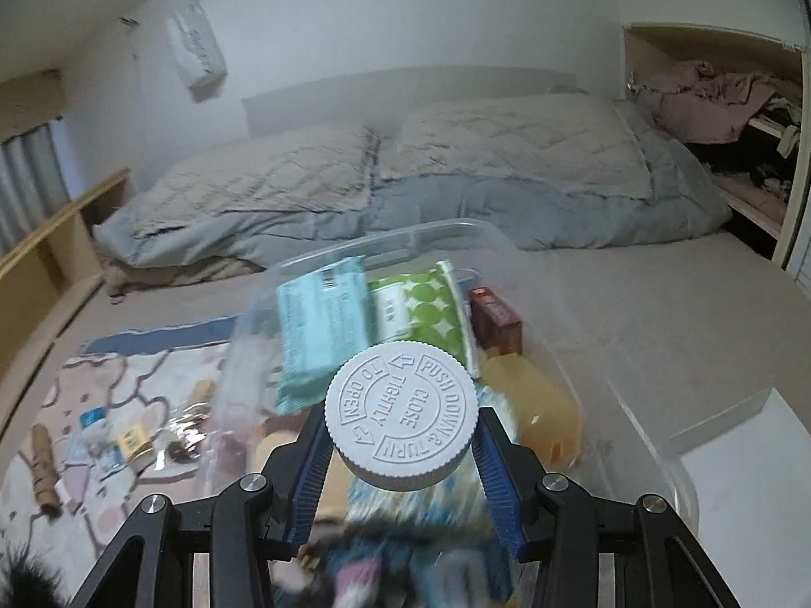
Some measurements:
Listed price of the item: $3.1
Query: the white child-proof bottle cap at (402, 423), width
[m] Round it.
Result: about 0.05m
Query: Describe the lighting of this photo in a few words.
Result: Dim, with muted colours.
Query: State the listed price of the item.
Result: The listed price of the item is $3.1.
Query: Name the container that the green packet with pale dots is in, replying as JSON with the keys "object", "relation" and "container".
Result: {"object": "green packet with pale dots", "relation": "in", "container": "clear plastic bin"}
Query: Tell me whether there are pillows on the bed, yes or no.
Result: Yes, there are.
